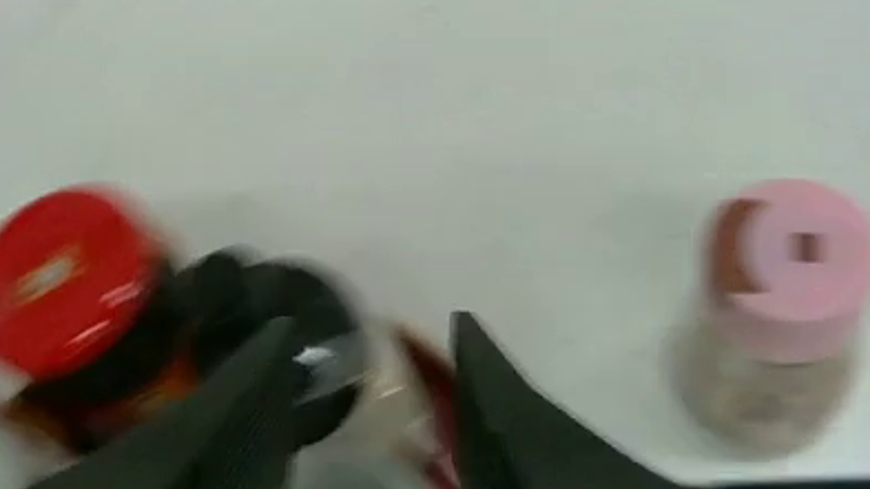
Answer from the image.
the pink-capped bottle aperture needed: 4.5 cm
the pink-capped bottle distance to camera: 26.9 cm
